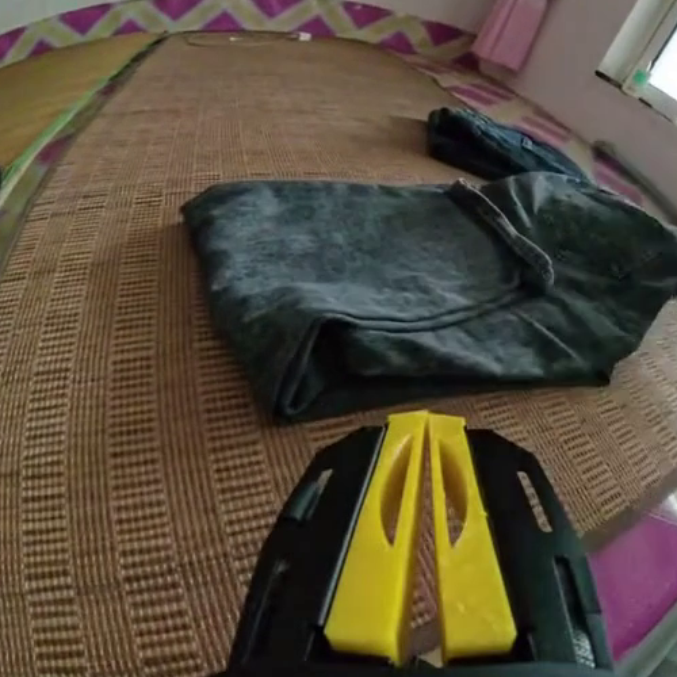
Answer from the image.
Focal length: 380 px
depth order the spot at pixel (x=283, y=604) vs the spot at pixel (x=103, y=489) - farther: The spot at pixel (x=103, y=489)
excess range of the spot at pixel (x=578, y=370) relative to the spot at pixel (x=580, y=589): 9.5 inches
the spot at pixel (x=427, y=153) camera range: 23.7 inches
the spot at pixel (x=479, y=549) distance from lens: 2.6 inches
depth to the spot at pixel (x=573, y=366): 11.4 inches
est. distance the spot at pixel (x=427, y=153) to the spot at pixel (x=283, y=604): 26.3 inches
